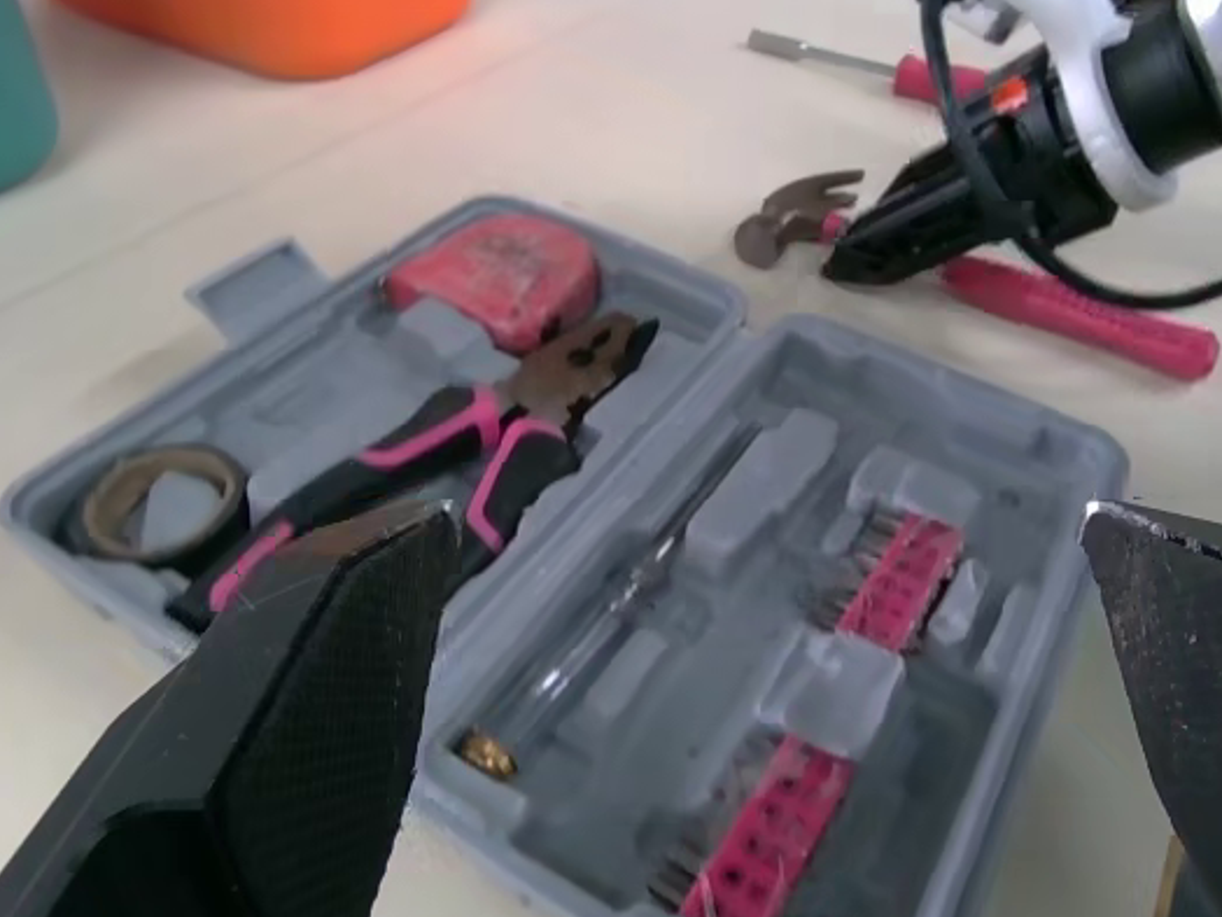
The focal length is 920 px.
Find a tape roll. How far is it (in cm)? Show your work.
Pixel: (96, 530)
Endpoints: (90, 489), (247, 522)
Size in pixels = √((247 - 90)² + (522 - 489)²) = 160 px
Real size ≈ 4.4 cm
Depth = focal length × real size / size in pixels = 920 × 4.4 / 160 = 25.3 cm
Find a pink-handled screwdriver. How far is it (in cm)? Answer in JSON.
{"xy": [910, 89], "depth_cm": 48.5}
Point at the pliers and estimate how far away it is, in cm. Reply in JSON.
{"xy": [523, 416], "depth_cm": 27.1}
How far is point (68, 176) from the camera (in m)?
0.374
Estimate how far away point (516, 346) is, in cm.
30.1
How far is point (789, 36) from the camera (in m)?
0.536
